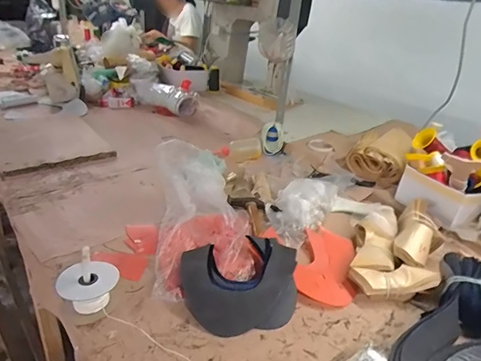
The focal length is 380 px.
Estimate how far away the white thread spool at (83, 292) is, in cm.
61.2
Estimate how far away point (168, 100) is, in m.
1.472
